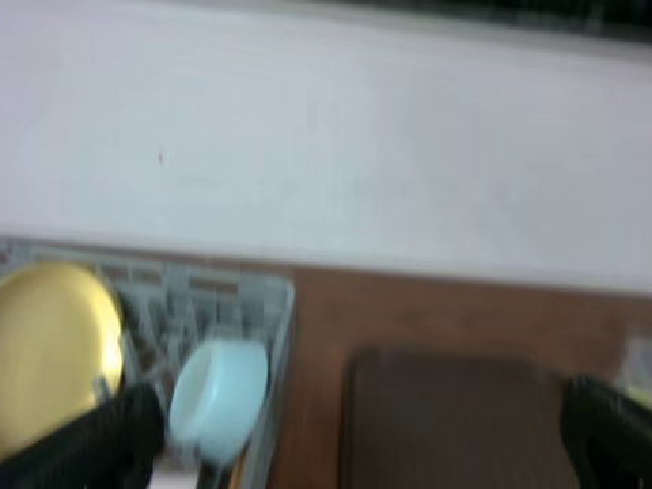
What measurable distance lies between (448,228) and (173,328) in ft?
1.351

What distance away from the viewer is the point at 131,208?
676mm

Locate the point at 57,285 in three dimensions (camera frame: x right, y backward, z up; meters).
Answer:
(-0.255, -0.436, -0.040)

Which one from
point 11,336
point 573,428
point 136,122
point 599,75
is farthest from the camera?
point 136,122

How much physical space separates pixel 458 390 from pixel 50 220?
64.5 centimetres

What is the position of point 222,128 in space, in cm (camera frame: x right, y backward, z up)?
(-13.5, -58.8, 15.2)

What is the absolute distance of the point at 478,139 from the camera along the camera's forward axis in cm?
57.2

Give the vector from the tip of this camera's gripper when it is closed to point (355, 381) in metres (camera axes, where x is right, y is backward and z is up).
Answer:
(0.032, -0.451, -0.135)

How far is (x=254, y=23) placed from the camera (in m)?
0.509

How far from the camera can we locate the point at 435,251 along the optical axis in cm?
69.0

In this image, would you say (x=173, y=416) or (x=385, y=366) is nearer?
(x=173, y=416)

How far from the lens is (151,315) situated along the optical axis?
0.566 m

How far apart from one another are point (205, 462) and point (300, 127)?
0.403 metres

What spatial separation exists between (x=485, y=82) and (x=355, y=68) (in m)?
0.160

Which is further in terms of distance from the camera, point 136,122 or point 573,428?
point 136,122

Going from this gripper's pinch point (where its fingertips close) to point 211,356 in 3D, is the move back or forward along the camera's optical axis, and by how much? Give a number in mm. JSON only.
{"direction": "forward", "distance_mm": 316}

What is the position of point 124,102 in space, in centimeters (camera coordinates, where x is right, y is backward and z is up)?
(-25.5, -57.6, 18.1)

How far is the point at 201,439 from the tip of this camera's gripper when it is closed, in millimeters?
336

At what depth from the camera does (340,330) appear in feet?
2.010

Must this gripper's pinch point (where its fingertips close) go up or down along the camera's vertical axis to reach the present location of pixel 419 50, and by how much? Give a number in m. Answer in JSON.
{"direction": "up", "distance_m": 0.262}

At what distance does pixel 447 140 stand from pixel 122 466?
0.561 m

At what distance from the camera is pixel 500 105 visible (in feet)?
1.782

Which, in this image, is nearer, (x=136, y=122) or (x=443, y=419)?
(x=443, y=419)

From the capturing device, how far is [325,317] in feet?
2.064

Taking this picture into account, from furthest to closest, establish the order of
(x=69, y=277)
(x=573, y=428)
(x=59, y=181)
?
(x=59, y=181) > (x=69, y=277) > (x=573, y=428)

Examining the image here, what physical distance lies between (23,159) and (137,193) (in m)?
0.155

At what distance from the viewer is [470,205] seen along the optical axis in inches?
24.98
